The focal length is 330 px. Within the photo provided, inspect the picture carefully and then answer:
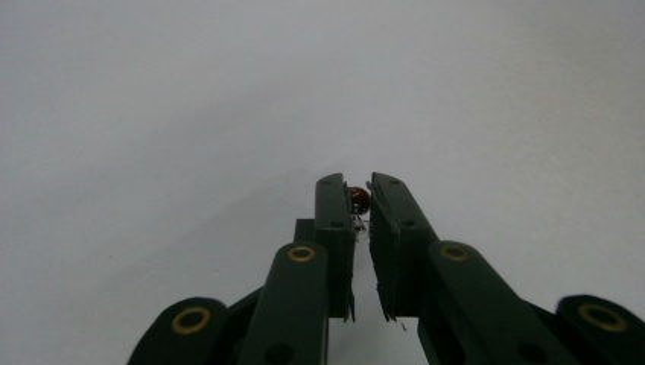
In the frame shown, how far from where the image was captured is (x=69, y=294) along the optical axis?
11.8 cm

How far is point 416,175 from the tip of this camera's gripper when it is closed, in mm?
50

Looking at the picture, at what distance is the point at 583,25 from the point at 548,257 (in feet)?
0.542

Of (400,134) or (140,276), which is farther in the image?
(400,134)

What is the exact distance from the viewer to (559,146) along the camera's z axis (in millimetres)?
162

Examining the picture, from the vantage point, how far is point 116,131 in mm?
150

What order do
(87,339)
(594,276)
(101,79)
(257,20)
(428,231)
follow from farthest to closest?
(257,20)
(101,79)
(594,276)
(87,339)
(428,231)

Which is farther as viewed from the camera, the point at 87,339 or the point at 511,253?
the point at 511,253

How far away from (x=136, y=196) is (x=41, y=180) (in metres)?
0.041

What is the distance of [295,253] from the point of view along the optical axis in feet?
0.219

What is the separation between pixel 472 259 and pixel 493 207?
0.312ft

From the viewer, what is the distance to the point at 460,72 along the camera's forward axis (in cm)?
18.1

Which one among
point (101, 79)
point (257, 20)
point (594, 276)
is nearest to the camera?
point (594, 276)

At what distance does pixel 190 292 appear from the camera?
0.396 feet

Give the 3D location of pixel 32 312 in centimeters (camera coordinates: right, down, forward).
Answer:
(-10.1, 4.5, 11.5)

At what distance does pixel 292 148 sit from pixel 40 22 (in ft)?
0.521

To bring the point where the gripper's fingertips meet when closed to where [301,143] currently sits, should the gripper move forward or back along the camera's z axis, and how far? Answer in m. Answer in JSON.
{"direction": "forward", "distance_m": 0.040}

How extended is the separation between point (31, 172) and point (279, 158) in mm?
104

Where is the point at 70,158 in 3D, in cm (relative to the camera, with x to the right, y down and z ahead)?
(-10.9, -1.0, 14.2)

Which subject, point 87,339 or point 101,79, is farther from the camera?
point 101,79

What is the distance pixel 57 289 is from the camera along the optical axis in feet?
0.388

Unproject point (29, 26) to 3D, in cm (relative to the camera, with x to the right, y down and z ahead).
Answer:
(-15.7, -8.4, 17.6)

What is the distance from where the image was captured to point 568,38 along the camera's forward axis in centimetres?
20.0

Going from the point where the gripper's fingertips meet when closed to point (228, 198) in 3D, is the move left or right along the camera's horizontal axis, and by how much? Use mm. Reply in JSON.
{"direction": "left", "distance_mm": 49}

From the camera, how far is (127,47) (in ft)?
0.570

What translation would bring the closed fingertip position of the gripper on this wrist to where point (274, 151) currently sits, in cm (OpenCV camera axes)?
(-3.1, -2.2, 3.7)

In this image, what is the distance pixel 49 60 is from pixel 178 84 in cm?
6.8
